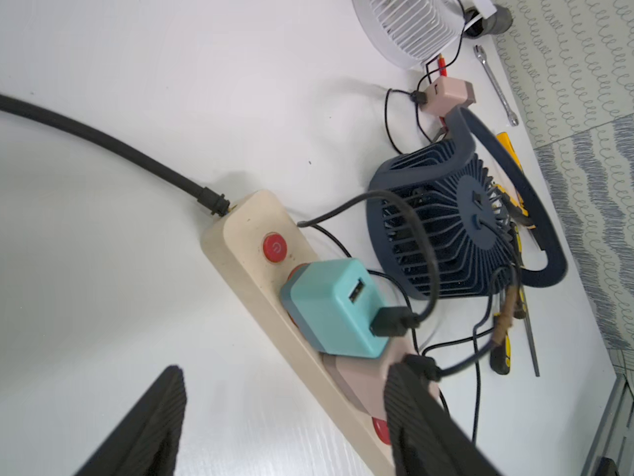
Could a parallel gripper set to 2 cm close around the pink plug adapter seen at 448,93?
No.
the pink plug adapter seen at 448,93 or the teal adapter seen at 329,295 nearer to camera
The teal adapter.
